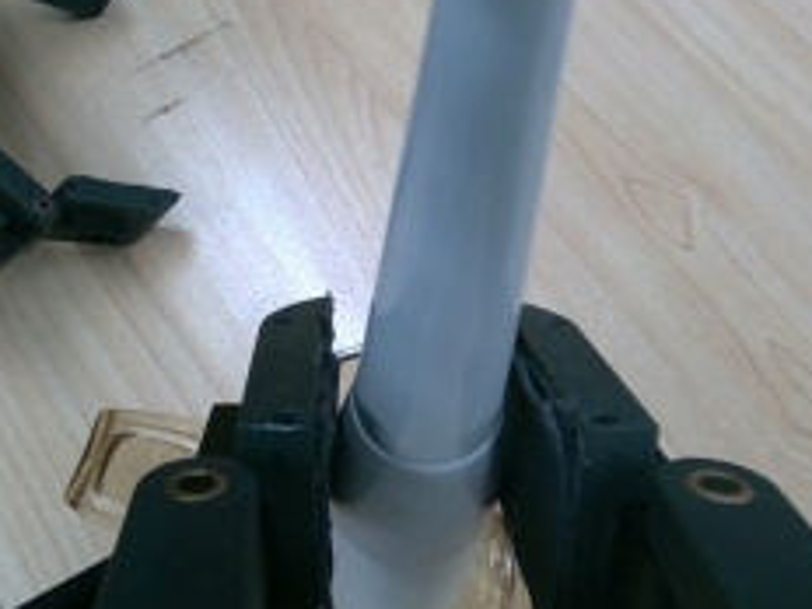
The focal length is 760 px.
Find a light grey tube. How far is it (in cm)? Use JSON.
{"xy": [470, 190], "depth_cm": 7.6}
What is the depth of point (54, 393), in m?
0.240
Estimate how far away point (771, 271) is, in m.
0.245
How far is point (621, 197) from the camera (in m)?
0.255
